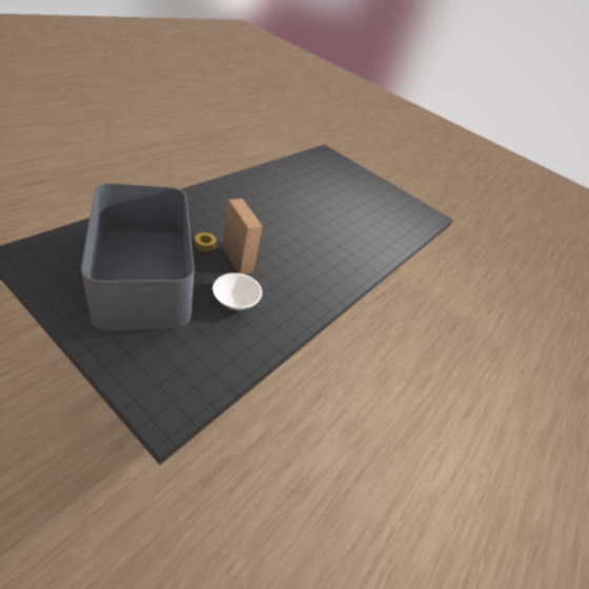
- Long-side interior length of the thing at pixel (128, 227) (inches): 12
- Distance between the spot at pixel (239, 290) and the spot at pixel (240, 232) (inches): 5
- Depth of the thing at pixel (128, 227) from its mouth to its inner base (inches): 5
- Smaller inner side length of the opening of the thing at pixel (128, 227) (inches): 7
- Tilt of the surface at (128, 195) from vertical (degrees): 0
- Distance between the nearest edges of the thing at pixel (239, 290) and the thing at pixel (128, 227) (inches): 2
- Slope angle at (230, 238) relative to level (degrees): 90
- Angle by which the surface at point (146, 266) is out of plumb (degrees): 90
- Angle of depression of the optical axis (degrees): 43
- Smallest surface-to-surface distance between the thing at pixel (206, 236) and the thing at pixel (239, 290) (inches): 5
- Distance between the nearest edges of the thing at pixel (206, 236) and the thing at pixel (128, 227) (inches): 1
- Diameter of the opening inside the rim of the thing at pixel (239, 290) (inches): 4
